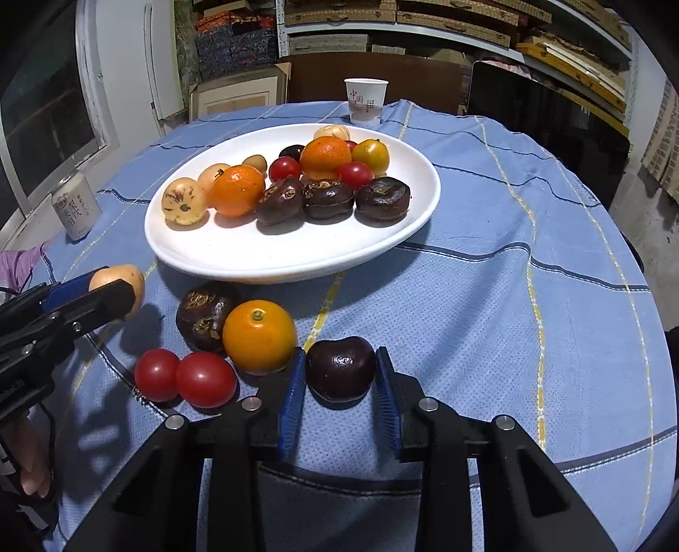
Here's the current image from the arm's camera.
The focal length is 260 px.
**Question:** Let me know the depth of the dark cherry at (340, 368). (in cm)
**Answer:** 11 cm.

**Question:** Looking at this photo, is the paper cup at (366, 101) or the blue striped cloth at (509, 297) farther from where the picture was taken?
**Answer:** Probably the paper cup.

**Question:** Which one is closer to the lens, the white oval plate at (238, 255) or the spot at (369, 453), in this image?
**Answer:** The spot at (369, 453) is in front.

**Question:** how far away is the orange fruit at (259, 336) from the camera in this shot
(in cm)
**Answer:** That's 11 cm.

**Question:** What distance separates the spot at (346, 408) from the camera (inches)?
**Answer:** It's roughly 5 in from the lens.

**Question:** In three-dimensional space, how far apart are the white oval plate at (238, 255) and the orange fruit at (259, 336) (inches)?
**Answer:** Around 3 in.

